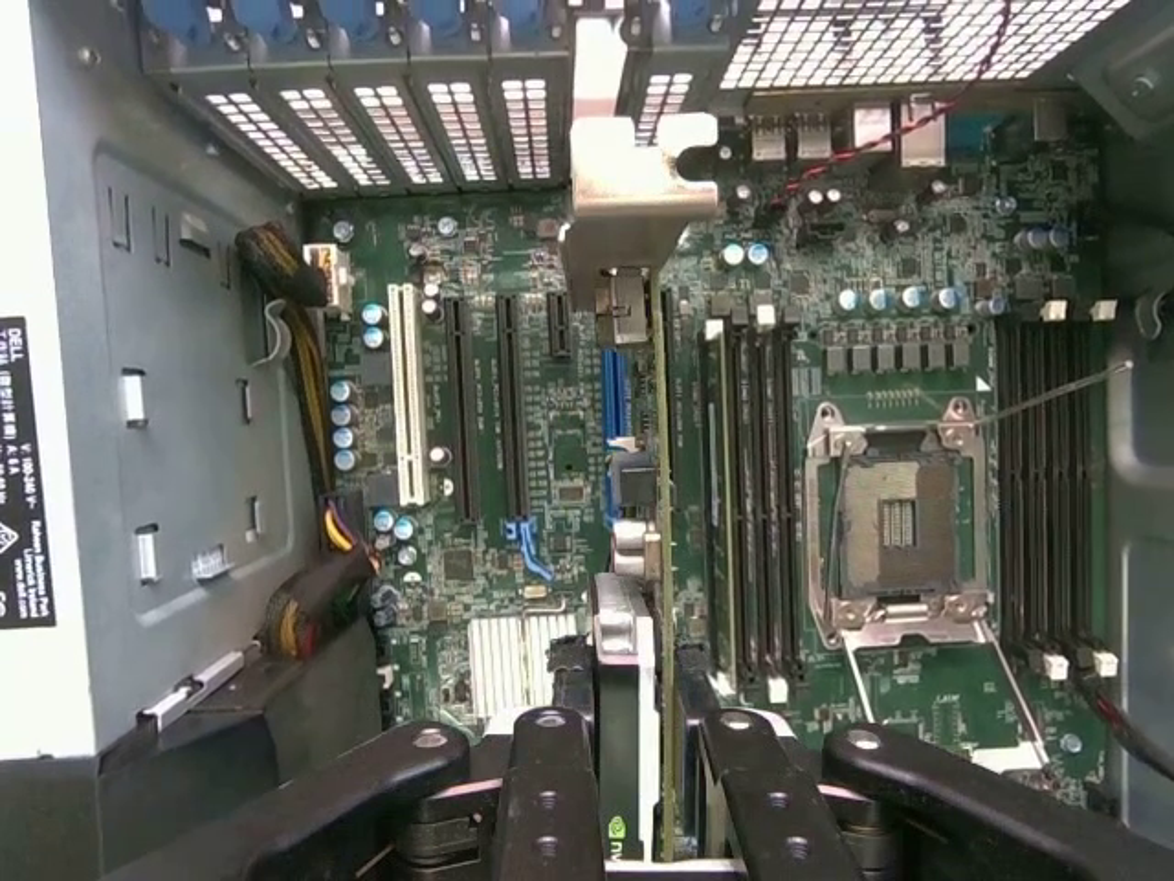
| the CPU socket observed depth | 11.7 inches |
| the CPU socket width estimate | 3.1 inches |
